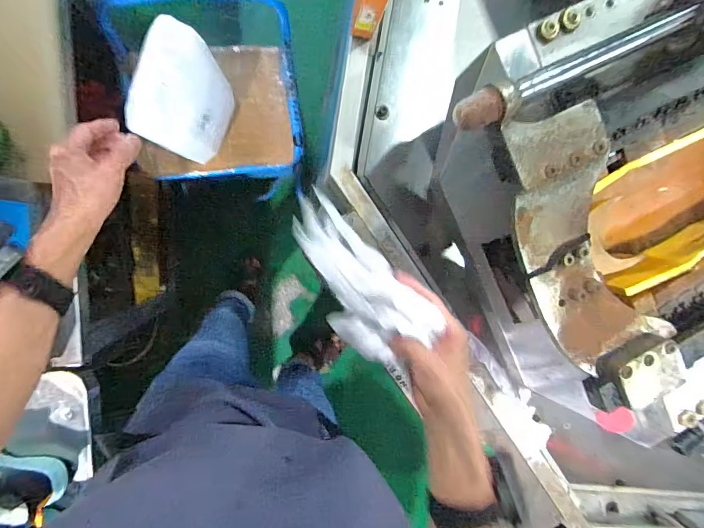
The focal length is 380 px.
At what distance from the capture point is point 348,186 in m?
0.57

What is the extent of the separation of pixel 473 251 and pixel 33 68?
0.73 metres

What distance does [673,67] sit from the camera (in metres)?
0.43

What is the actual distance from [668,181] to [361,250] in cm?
51.7

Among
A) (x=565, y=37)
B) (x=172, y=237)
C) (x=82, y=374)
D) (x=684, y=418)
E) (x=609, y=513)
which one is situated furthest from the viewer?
(x=172, y=237)

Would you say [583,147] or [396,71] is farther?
[396,71]

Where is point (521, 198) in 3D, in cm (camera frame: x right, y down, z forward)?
(18.3, -7.1, 41.3)

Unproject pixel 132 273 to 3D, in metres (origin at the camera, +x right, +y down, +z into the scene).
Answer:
(-0.678, 0.029, 1.185)

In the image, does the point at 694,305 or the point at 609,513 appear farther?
the point at 609,513

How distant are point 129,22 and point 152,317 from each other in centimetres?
80.9

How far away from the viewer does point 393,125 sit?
2.142ft

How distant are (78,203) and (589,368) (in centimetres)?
57.8

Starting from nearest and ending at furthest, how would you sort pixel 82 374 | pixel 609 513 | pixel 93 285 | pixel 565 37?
pixel 565 37
pixel 82 374
pixel 609 513
pixel 93 285

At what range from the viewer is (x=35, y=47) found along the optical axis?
60.1 cm

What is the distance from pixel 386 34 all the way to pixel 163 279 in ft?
3.21

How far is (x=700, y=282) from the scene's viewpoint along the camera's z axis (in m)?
0.50

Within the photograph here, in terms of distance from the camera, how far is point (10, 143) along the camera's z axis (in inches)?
23.10

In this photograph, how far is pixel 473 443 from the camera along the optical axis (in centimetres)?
36.8

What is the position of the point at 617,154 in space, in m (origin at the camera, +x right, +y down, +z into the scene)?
(0.324, -0.133, 0.470)

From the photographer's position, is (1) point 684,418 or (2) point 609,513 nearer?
(1) point 684,418

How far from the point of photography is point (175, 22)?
1.845ft

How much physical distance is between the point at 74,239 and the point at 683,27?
0.66m

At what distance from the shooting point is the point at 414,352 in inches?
14.56
